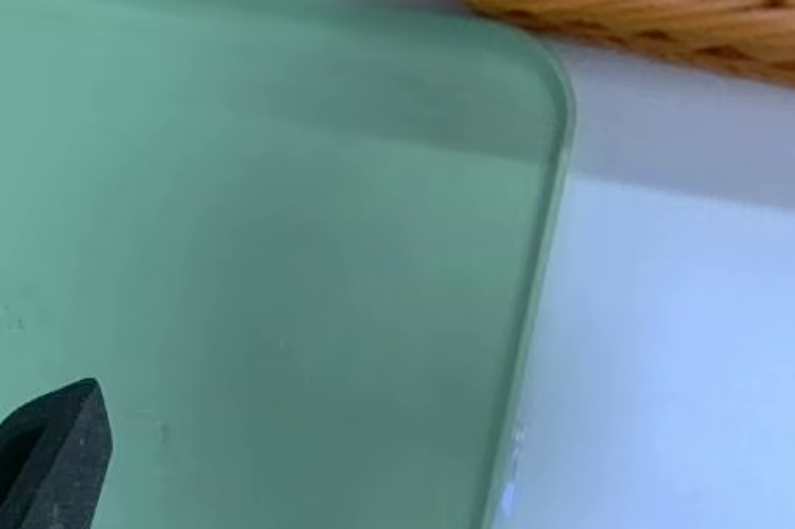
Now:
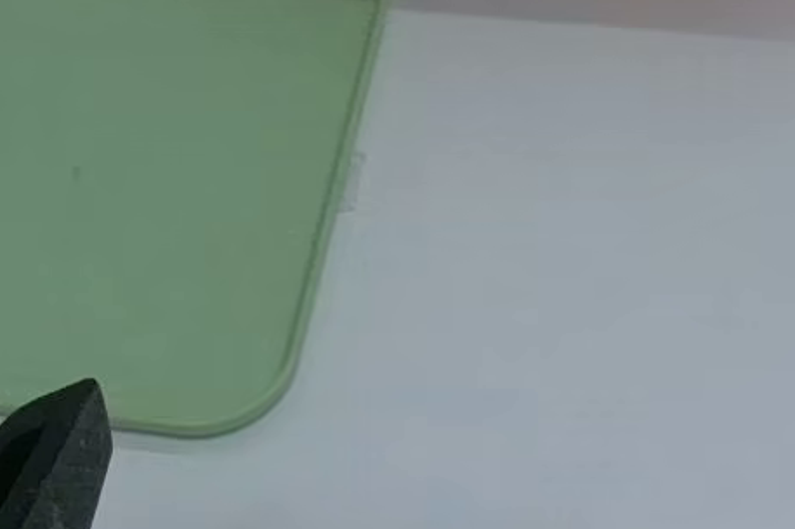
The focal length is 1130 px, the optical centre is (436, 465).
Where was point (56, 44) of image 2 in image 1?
[133, 222]
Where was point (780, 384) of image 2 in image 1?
out of view
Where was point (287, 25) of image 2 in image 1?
[427, 203]
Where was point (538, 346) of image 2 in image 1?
out of view
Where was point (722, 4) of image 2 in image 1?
out of view
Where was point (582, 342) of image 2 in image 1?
out of view
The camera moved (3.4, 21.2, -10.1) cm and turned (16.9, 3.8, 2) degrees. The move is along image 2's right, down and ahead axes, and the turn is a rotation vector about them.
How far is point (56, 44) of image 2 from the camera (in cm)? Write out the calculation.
Same point in image 1: (133, 222)
Lens distortion: small
With the camera's turn undone = (133, 222) rotated by (-16.9, -3.8, -2) degrees = (54, 570)
Disparity in y = 570 − 44 = 526 px
Pixels from centre = 570 − 465 = 105 px
Depth = (focal length × move down − pixels from centre × move ahead) ÷ disparity = (1130 × 21.2 − 105 × (-10.1)) ÷ 526 = (23956 − (-1060.5)) ÷ 526 = 25016.5 ÷ 526 = 47.6 cm
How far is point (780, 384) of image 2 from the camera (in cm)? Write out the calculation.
Same point in image 1: out of view, so can't triangulate
Depth by eye ≈ 39.0 cm
